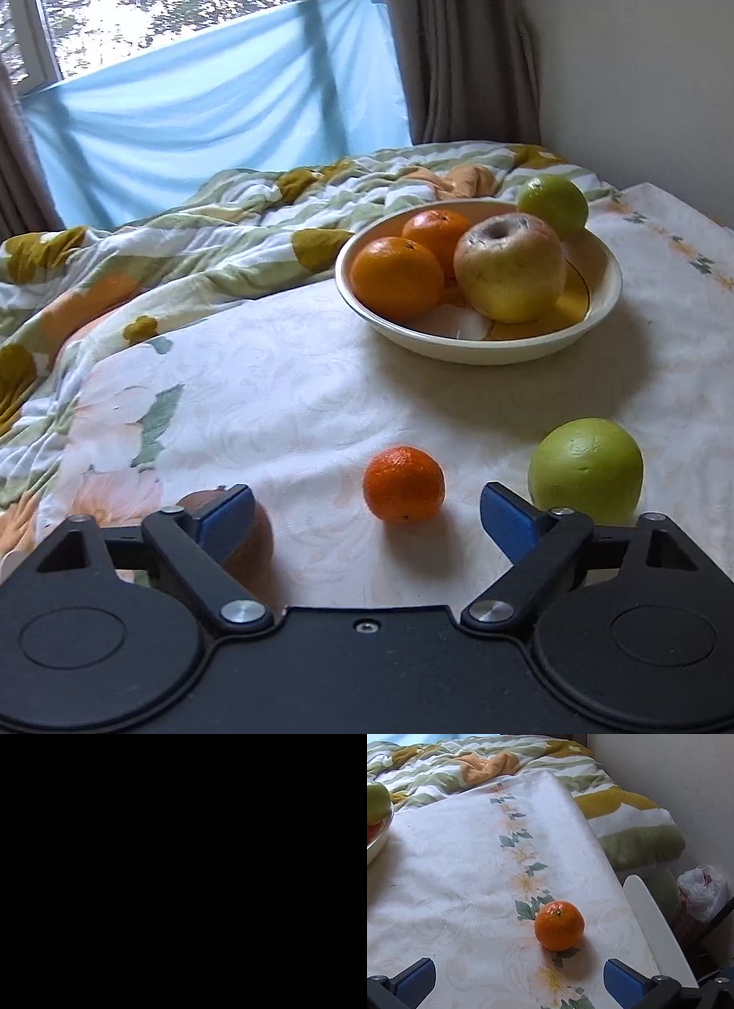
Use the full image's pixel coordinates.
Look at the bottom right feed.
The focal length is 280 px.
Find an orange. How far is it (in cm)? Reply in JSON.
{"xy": [559, 925], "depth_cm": 19.0}
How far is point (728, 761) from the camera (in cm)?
46.0
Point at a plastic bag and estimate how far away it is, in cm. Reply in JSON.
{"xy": [700, 889], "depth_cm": 59.1}
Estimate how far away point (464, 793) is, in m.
0.390
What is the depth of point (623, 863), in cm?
48.1
